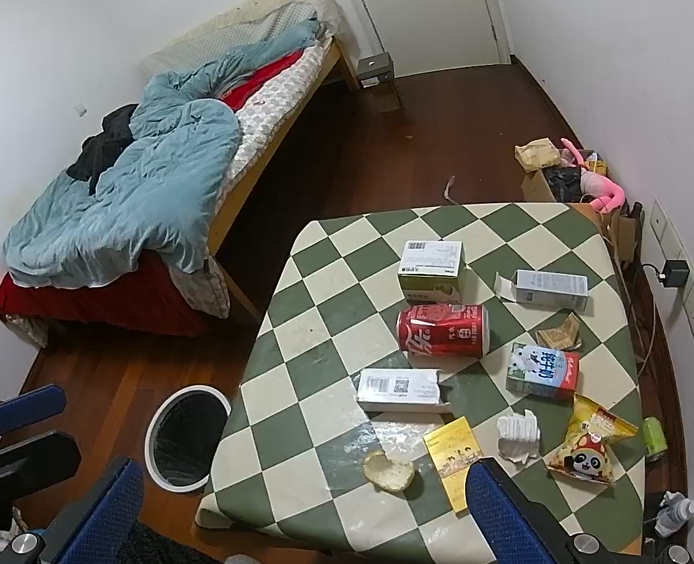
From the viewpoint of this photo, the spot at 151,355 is 54.4 in away.
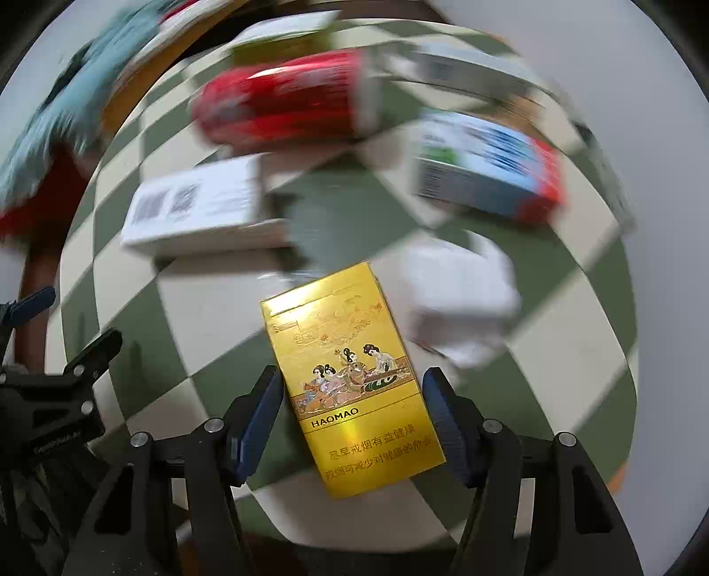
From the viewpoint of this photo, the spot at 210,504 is 1.7 in away.
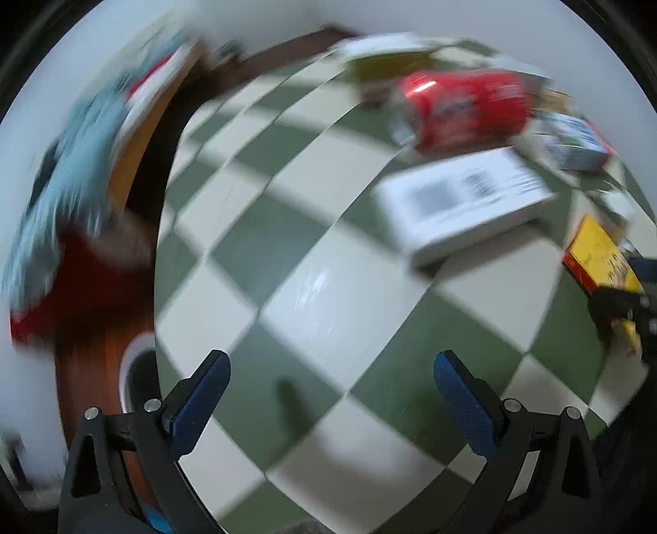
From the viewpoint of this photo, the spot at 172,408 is 2.5 in away.
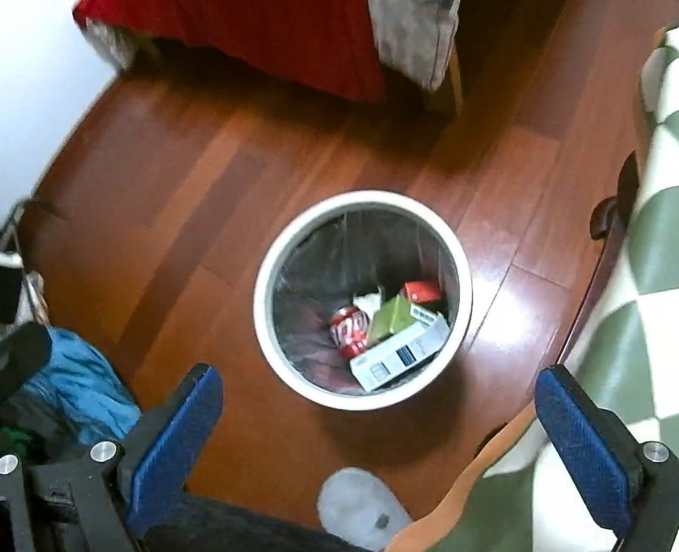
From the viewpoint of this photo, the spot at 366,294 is 25.0 in away.
